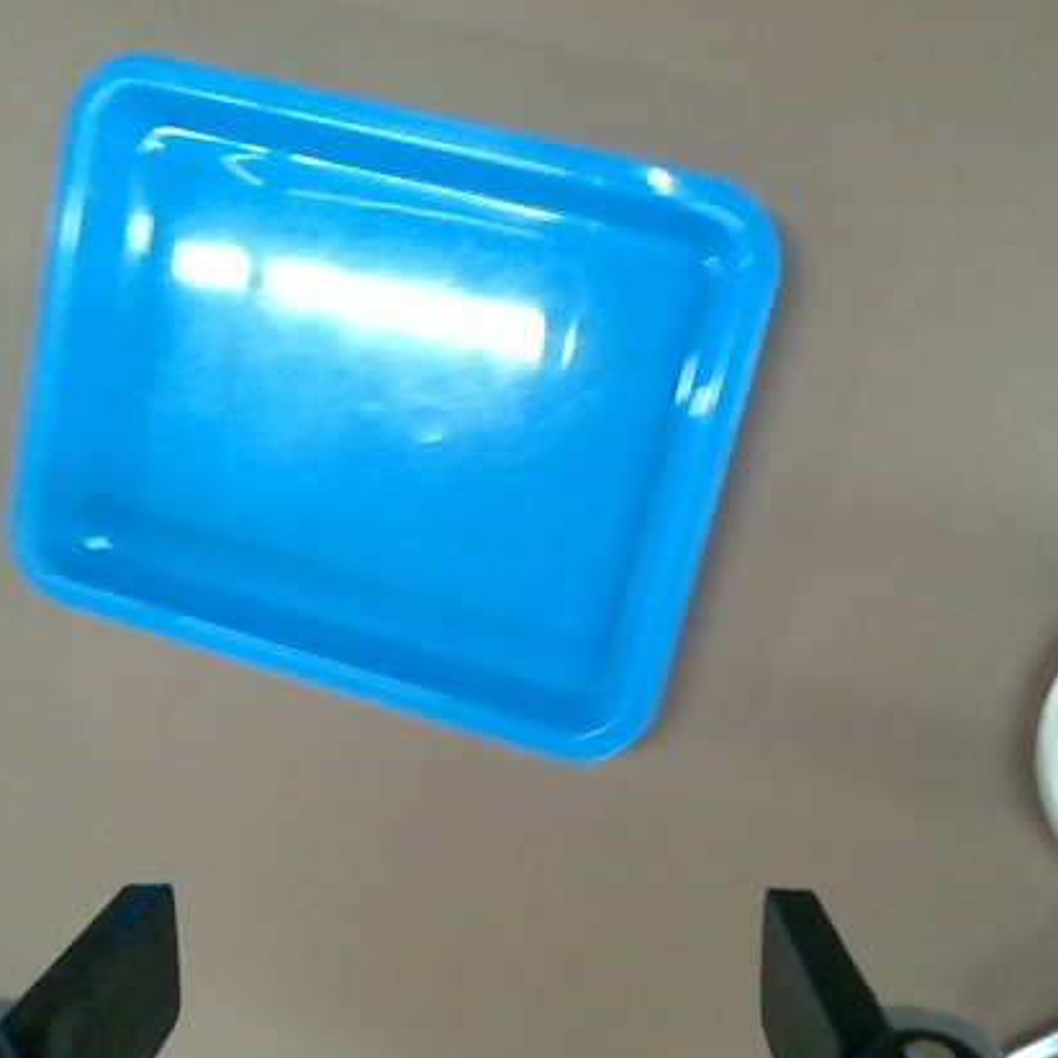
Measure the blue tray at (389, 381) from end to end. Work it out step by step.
True span ~ 33.2 cm
Endpoints: (40, 308), (717, 490)
Span in pixels = sqrt((717 - 40)**2 + (490 - 308)**2) = 701 px
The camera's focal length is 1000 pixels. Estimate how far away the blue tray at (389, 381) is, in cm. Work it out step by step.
Distance = focal length * true span / span in pixels = 1000 * 33.2 / 701 = 47.4 cm
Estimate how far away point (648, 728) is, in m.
0.484
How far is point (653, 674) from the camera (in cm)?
45.1
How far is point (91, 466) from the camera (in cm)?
51.1
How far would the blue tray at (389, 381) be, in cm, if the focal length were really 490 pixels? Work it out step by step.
Distance = focal length * true span / span in pixels = 490 * 33.2 / 701 = 23.2 cm
